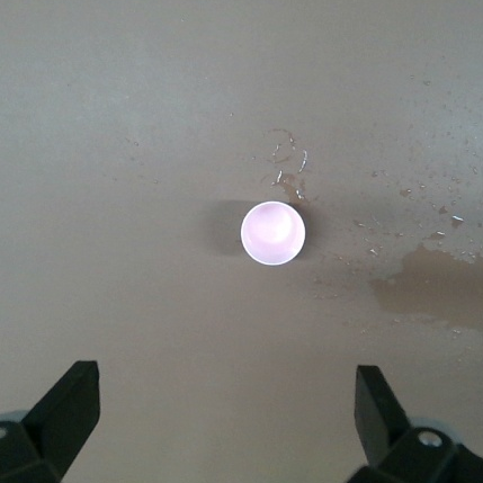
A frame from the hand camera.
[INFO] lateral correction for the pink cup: right
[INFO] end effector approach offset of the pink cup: 43.1 cm
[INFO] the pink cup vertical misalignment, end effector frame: up: 2.0 cm
